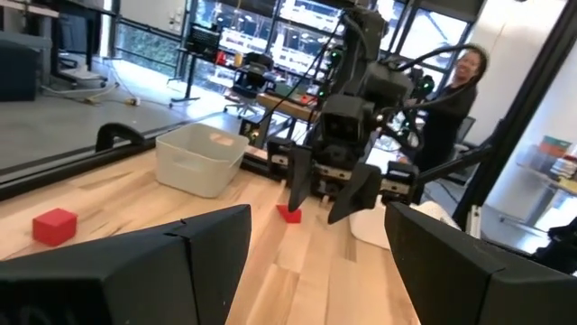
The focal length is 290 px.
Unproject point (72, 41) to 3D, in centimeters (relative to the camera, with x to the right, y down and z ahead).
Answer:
(-283.1, -160.7, 373.3)

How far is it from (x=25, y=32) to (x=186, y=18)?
1988 millimetres

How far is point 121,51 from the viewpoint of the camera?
15.648 feet

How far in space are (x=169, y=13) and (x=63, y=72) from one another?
69.91 inches

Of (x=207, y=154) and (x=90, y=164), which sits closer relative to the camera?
(x=90, y=164)

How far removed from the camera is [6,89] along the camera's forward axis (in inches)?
107.19

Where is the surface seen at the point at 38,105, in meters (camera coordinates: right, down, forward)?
(-2.544, -0.605, 2.901)

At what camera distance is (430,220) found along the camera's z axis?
8.7cm

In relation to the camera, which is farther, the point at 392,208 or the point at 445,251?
the point at 392,208

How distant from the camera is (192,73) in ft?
14.986

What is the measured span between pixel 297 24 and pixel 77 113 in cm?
286.8

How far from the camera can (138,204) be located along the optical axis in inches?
18.53

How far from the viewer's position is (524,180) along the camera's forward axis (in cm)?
337.6

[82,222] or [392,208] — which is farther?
[82,222]

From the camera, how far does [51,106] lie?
297.8 centimetres

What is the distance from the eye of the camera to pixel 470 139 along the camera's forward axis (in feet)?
12.377

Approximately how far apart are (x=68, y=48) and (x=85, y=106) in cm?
109.1

